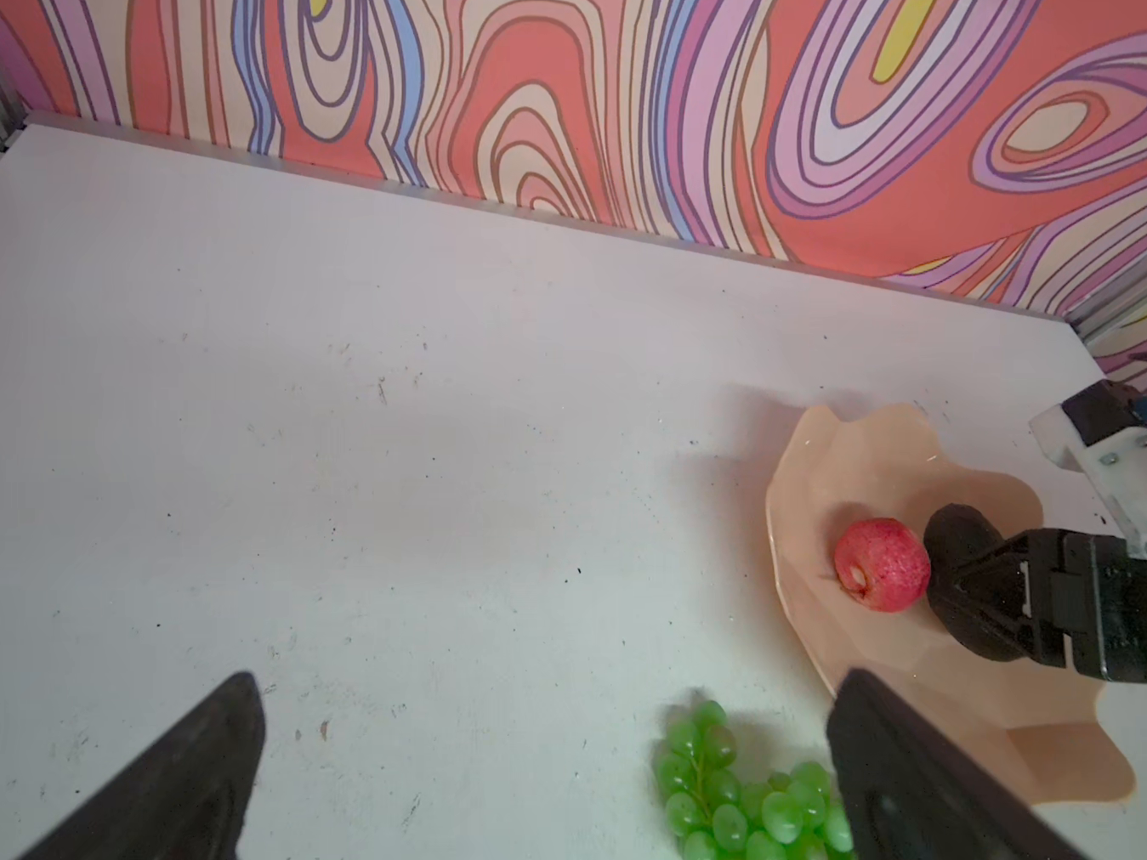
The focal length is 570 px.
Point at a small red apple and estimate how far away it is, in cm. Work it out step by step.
Position in the image: (880, 557)
Endpoints: (851, 595), (913, 534)
Apparent size = √((913 − 851)² + (595 − 534)²) = 87 px
True size ≈ 5.5 cm
Depth = focal length × true size ÷ apparent size = 570 × 5.5 ÷ 87 = 36.0 cm
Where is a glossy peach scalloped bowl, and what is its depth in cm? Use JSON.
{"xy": [1016, 714], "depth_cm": 36.4}
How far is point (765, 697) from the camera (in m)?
0.36
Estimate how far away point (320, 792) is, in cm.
28.1
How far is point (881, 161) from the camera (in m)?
0.57
